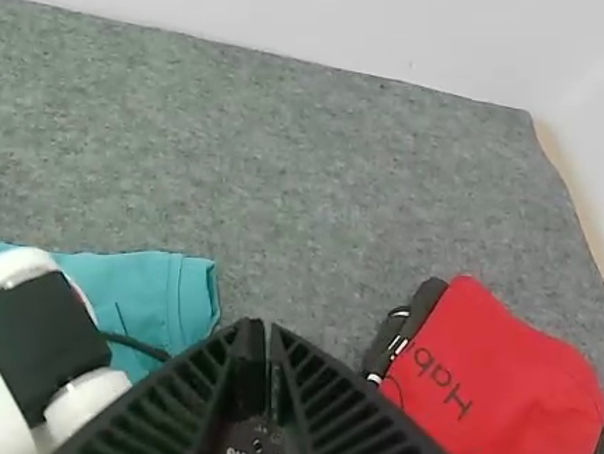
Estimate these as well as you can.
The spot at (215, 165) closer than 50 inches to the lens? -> Yep.
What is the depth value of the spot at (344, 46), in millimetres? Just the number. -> 606
